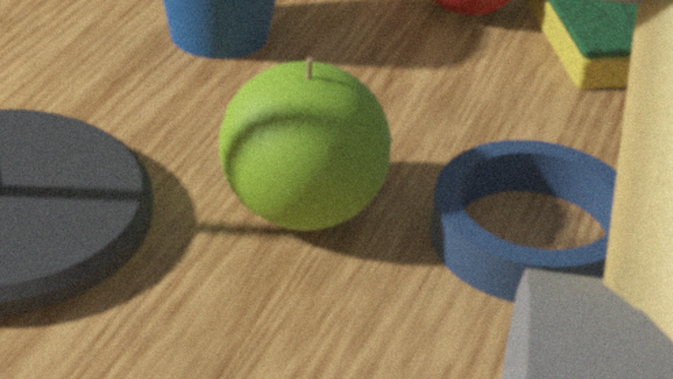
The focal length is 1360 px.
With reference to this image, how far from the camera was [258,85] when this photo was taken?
0.625m

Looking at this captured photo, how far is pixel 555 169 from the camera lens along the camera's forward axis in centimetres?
67.6

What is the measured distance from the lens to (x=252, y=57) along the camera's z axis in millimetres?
777

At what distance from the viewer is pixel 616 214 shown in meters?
0.262

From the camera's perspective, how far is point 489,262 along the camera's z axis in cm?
61.2

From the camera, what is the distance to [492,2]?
0.804 meters
